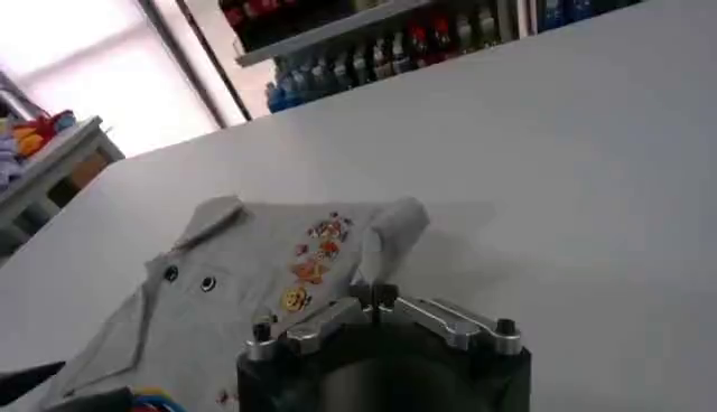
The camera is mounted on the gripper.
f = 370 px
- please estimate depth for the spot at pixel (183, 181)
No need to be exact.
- around 52 centimetres
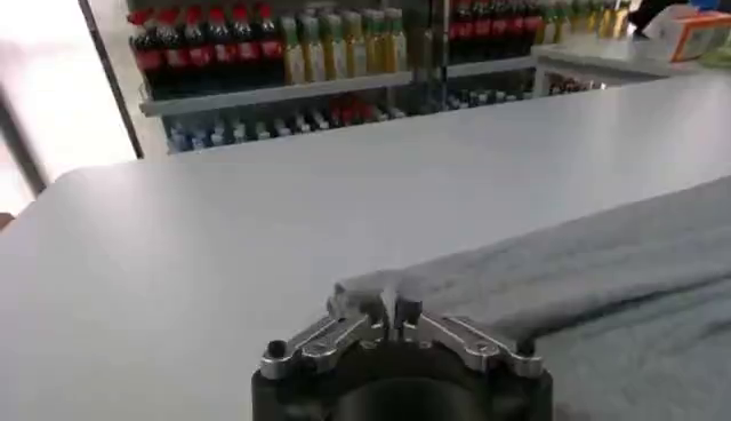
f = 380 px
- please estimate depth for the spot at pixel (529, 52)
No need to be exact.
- around 147 centimetres
